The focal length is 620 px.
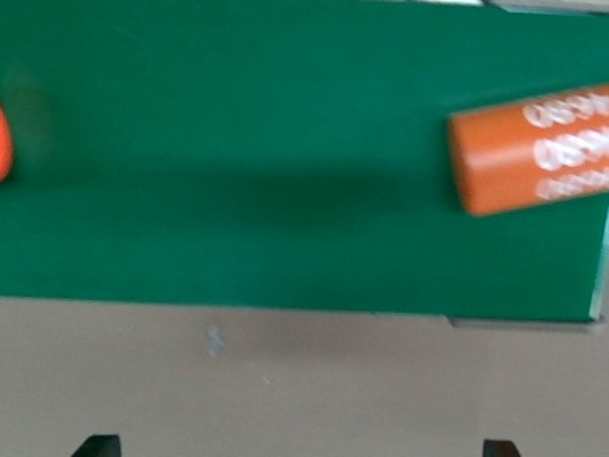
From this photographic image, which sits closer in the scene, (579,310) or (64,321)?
(579,310)

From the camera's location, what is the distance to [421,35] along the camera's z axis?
0.27 meters

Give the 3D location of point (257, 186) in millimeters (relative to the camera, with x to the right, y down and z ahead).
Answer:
(-21, -20, 291)

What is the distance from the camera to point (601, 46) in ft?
0.88

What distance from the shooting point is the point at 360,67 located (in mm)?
274

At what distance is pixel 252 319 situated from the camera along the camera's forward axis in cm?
38.7

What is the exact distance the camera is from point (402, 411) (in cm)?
40.1

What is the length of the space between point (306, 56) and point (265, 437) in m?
0.26

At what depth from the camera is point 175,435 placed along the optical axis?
414mm

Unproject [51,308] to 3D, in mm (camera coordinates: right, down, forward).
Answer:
(-156, 50, 392)

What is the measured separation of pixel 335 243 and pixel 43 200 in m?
0.14

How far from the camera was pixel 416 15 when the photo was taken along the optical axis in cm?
26.6

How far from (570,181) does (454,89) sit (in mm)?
66

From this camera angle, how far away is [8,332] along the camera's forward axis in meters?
0.40

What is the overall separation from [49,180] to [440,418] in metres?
0.28

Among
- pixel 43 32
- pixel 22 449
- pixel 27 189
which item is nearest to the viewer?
pixel 43 32

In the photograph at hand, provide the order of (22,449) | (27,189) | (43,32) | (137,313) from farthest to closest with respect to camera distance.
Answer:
(22,449), (137,313), (27,189), (43,32)

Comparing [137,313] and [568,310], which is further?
[137,313]

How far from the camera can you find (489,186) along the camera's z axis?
0.27 m

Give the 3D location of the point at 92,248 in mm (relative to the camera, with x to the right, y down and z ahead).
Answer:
(-101, 10, 303)

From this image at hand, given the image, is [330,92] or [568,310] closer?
[330,92]

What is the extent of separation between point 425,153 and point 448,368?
0.17m

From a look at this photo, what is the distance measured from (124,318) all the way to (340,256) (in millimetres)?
165
